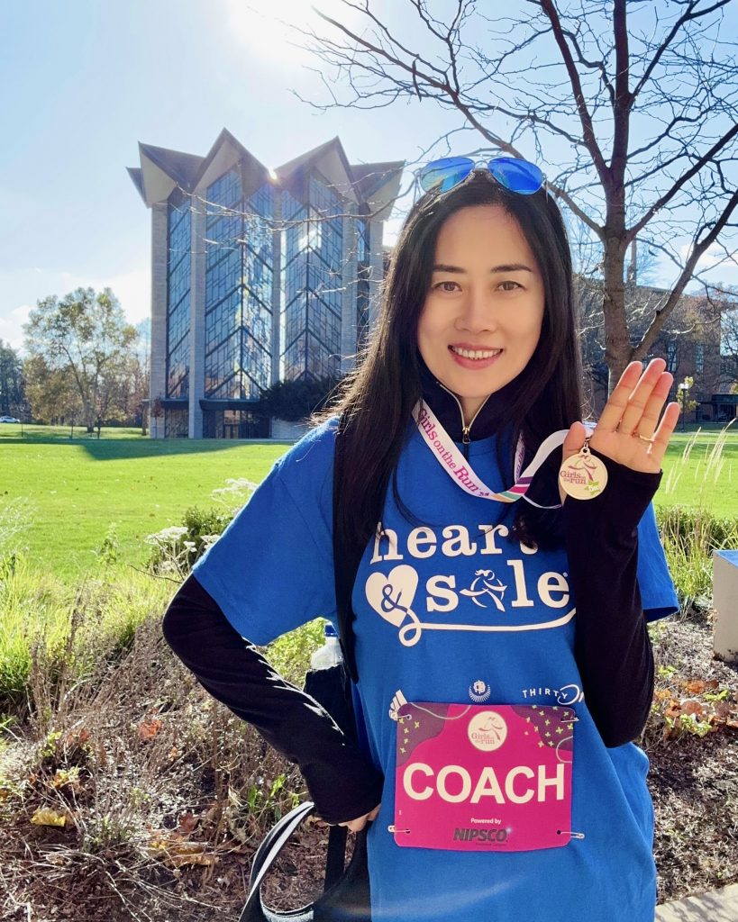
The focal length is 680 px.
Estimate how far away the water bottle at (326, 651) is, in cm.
149.2
